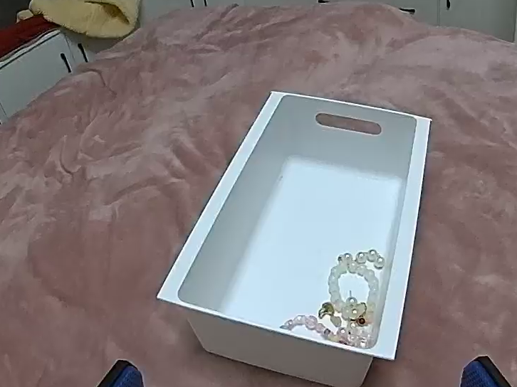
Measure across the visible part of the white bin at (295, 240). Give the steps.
Real size ≈ 18.3 cm
Edge pixels: (199, 217), (411, 258)
Size in pixels = √((411 − 199)² + (258 − 217)²) = 216 px
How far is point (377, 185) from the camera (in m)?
0.531
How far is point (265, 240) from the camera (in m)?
0.483
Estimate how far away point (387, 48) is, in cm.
79.3
